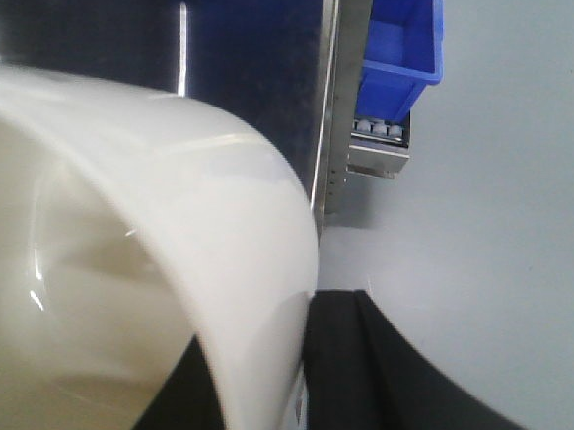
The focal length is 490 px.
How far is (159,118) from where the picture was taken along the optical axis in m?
0.102

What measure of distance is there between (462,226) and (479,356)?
29.5 centimetres

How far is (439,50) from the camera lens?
3.265 feet

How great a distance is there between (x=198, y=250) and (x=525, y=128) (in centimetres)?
137.7

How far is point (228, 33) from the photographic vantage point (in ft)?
1.414

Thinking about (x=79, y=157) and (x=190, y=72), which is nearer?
(x=79, y=157)

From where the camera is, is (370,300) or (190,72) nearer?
(370,300)

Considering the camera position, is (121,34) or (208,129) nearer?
(208,129)

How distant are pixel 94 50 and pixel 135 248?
32.7 cm

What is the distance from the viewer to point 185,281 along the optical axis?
2.96 inches

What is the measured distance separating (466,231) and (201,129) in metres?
1.128

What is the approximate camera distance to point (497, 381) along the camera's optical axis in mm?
1004

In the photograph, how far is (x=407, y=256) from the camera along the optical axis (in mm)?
1121

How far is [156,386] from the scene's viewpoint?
16.4 centimetres

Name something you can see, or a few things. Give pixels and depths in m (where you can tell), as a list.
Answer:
- blue crate (401,42): 1.219 m
- white bin (121,221)

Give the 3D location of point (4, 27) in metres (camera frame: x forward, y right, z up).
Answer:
(0.449, -0.263, 0.175)

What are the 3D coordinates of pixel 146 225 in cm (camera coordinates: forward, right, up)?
(7.3, -2.1, -0.2)

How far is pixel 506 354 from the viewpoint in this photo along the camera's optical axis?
1025 mm
